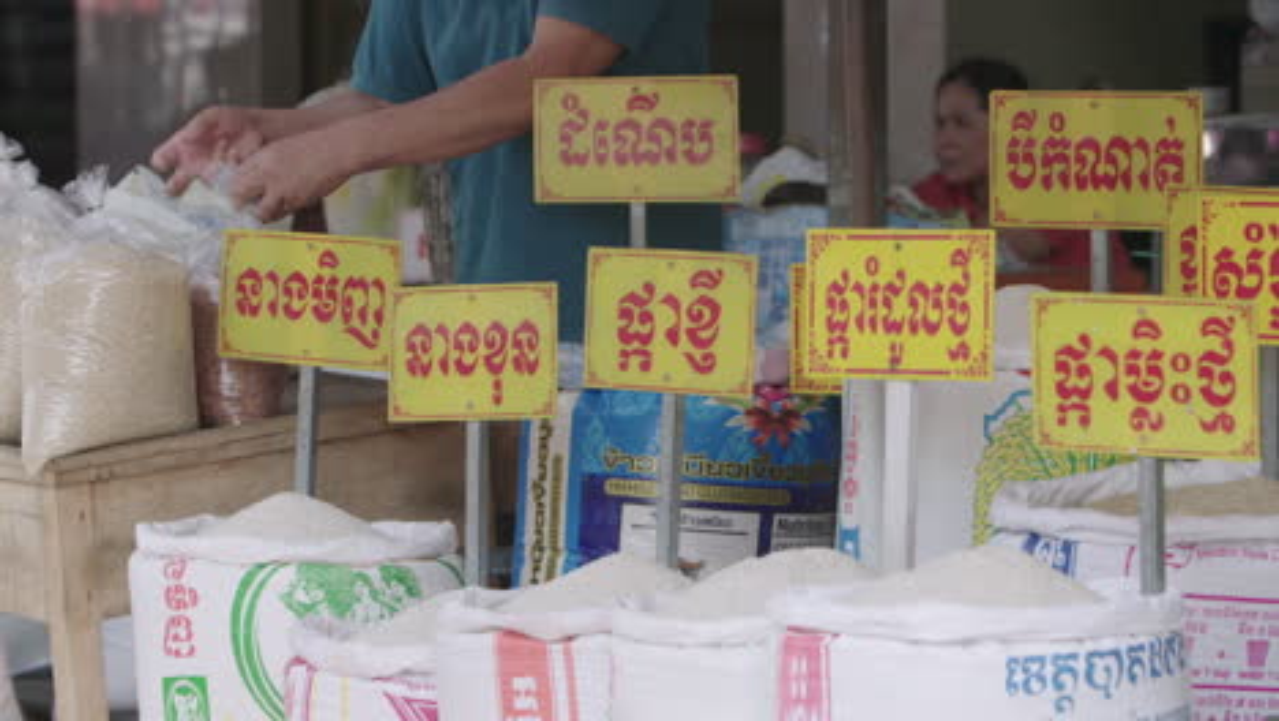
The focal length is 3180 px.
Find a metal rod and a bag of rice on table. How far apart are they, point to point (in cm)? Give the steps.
Metal rod: pixel (900, 476), depth: about 370.4 cm
Bag of rice on table: pixel (105, 342), depth: about 428.3 cm
Difference across the image: about 103.7 cm
Depth difference = 428.3 - 370.4 = 57.9 cm
Total distance = sqrt(difference across the image^2 + depth difference^2) = sqrt(103.7^2 + 57.9^2) = 118.8 cm
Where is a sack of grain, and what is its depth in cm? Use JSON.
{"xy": [720, 471], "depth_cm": 426.3}
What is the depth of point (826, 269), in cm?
370.4
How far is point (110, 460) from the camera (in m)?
4.244
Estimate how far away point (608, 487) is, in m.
4.315
